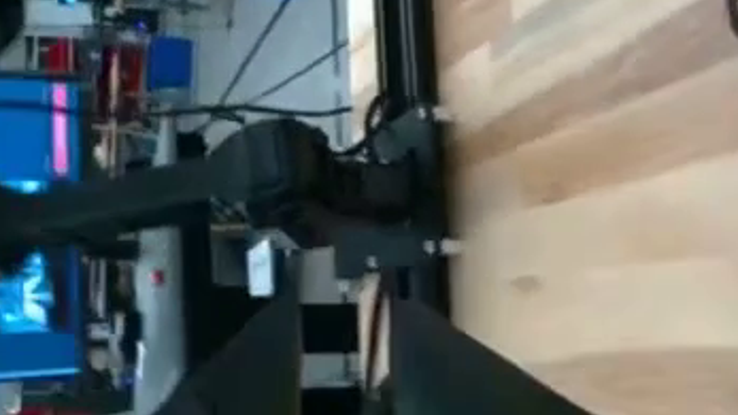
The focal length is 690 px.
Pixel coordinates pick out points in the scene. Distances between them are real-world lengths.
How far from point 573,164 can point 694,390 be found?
14.5 cm

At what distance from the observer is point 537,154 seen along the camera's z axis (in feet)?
1.522

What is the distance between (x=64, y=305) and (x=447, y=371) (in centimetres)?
120.7

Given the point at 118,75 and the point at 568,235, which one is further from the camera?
the point at 118,75

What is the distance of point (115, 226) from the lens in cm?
52.4

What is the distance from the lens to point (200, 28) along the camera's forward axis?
6204mm

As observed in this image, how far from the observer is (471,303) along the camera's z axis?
1.734ft

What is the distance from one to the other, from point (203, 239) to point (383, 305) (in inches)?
15.35

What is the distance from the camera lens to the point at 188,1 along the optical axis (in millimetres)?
5983

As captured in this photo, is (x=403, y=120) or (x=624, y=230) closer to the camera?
(x=624, y=230)

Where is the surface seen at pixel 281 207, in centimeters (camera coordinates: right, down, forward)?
(-6.5, 0.0, 50.3)

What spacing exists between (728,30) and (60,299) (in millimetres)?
1084

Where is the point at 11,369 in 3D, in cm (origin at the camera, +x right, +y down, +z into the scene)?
(-65.9, 29.9, 120.0)

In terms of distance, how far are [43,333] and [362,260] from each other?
2.654ft

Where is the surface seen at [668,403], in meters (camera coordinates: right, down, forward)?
(0.148, 0.098, 0.364)

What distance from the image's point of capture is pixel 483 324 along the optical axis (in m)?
0.514

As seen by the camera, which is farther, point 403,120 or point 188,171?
point 403,120

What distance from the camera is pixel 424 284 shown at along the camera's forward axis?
0.560 m

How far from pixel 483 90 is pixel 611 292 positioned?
187mm

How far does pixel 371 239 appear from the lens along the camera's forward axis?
589 mm

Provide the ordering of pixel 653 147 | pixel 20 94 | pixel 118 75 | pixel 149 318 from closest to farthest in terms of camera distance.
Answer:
pixel 653 147
pixel 20 94
pixel 149 318
pixel 118 75

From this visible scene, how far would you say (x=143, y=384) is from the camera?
4.086ft

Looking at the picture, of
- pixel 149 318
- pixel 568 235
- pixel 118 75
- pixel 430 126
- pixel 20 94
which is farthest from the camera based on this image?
pixel 118 75
